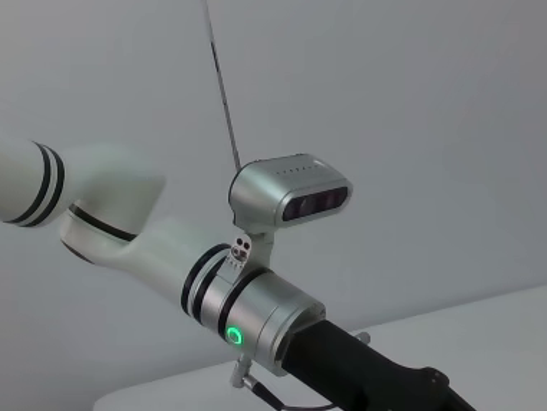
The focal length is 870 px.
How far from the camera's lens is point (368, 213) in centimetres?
91.7

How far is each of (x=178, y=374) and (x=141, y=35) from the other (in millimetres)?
340

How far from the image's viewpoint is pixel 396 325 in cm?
90.6

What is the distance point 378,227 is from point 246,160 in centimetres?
15.8

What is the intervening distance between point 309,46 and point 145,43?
0.541 feet

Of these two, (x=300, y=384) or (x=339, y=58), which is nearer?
(x=300, y=384)

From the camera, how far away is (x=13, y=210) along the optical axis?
527mm

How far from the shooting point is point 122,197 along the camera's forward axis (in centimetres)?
58.5

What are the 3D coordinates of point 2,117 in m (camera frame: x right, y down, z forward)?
(-0.263, -0.086, 0.838)

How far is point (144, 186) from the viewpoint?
1.947ft

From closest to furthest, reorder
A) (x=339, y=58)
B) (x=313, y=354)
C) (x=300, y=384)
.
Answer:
(x=313, y=354)
(x=300, y=384)
(x=339, y=58)

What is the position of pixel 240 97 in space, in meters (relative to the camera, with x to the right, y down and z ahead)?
(-0.034, -0.110, 0.879)

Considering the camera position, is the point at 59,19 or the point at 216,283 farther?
the point at 59,19

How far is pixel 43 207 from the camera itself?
54.1 centimetres

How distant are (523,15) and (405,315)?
33.7 centimetres

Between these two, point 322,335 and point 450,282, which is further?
point 450,282

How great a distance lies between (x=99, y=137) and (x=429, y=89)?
1.123 ft

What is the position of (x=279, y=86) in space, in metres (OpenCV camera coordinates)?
(0.006, -0.121, 0.884)

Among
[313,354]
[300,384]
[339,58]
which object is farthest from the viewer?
[339,58]

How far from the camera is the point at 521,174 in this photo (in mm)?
934

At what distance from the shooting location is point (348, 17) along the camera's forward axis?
0.883 metres

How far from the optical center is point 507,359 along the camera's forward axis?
0.754 meters

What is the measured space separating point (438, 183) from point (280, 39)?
225 mm
